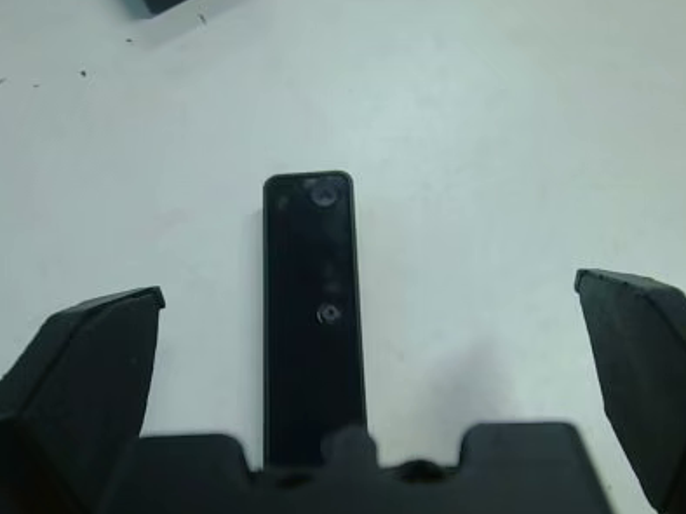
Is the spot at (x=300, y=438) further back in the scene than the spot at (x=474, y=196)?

No.

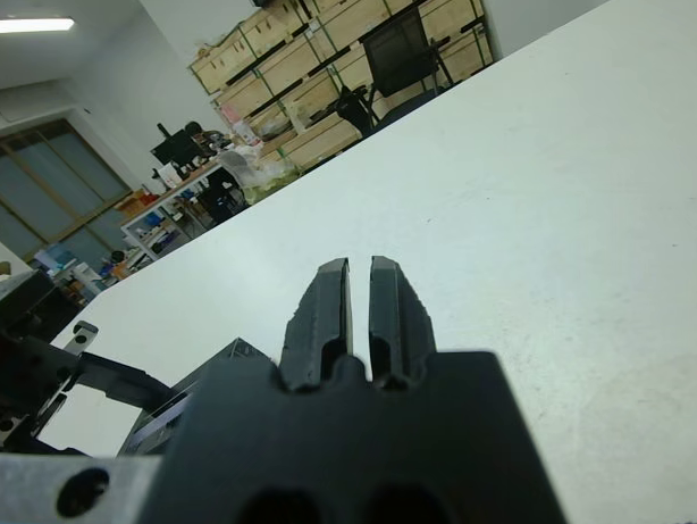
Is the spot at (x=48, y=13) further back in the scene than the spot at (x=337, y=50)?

Yes.

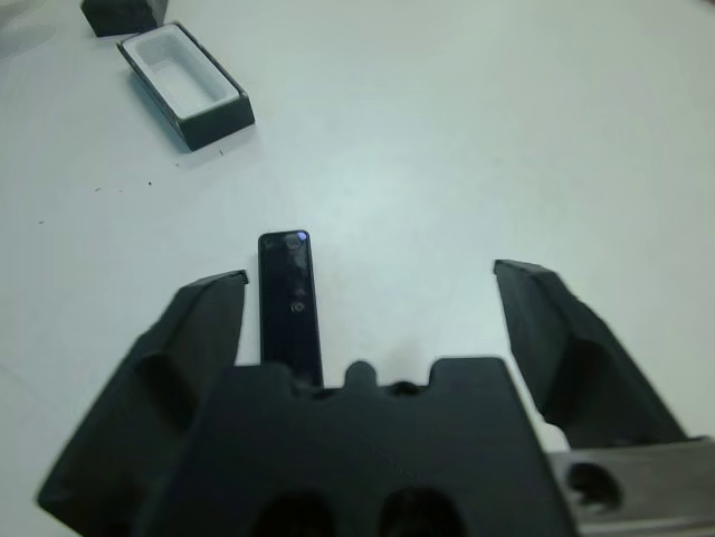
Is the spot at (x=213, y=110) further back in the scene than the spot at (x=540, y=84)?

No.

